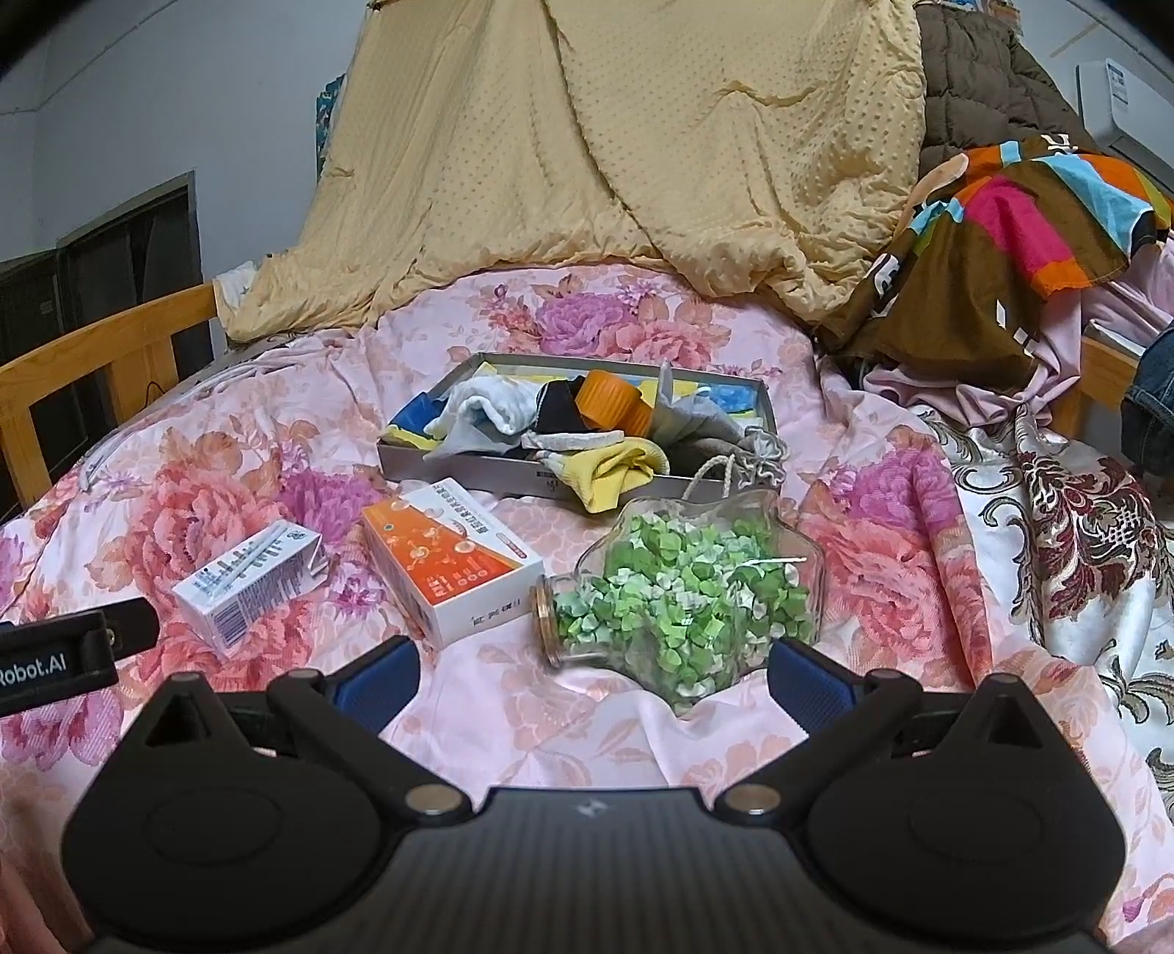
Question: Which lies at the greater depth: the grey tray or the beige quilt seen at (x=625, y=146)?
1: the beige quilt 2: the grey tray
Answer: 1

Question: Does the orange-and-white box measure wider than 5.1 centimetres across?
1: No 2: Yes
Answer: 2

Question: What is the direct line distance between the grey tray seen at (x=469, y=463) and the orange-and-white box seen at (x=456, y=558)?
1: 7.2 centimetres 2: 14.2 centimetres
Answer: 2

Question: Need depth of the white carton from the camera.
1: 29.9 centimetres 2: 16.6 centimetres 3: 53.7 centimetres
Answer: 1

